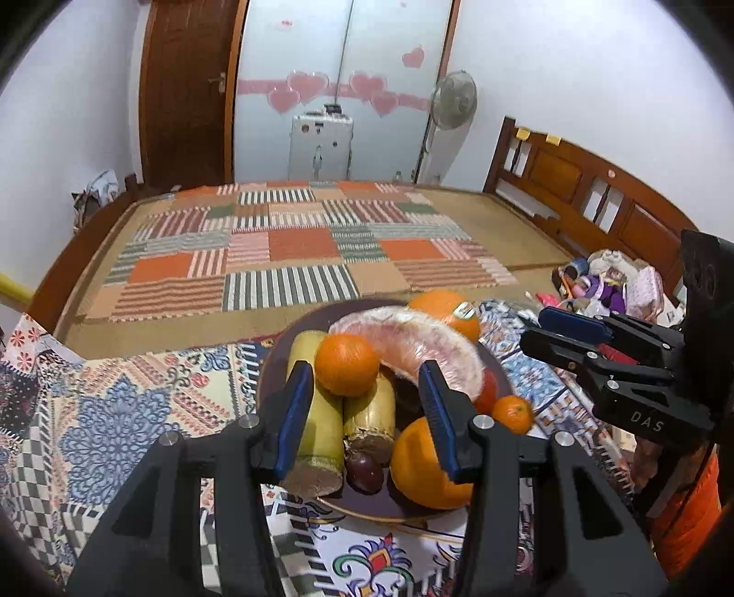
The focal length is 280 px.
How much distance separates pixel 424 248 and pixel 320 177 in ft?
3.509

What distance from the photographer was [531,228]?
1.241 metres

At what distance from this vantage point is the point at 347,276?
655 millimetres

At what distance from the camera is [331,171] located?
5.191ft

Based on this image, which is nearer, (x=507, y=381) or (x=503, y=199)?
(x=507, y=381)

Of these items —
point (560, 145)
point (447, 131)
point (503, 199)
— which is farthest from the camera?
point (447, 131)

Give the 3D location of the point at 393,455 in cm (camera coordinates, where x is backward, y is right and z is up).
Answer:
(-14.0, 1.5, -8.9)

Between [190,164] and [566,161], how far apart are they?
2.775 metres

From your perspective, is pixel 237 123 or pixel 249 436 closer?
pixel 249 436

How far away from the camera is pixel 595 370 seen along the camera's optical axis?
10.8cm

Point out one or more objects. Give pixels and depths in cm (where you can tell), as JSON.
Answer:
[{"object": "patterned cloth", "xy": [114, 403]}, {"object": "patchwork mat", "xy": [294, 249], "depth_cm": 71.4}, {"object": "fan", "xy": [451, 99], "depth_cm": 134.6}, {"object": "wrapped pomelo slice", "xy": [413, 341], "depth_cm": 17.2}, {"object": "dark plate", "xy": [275, 358], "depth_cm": 20.1}, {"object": "tiny tangerine", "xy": [513, 415], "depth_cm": 15.4}]

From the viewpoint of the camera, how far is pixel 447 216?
42.43 inches

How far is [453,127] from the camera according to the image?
5.080 ft

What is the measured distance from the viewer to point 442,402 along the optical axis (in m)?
0.088

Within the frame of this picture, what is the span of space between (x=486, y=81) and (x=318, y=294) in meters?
1.822

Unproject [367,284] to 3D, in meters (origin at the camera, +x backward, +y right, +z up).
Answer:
(-0.642, -0.001, 0.027)

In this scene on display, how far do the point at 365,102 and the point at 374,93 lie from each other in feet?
0.322

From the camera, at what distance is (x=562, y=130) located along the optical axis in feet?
3.213
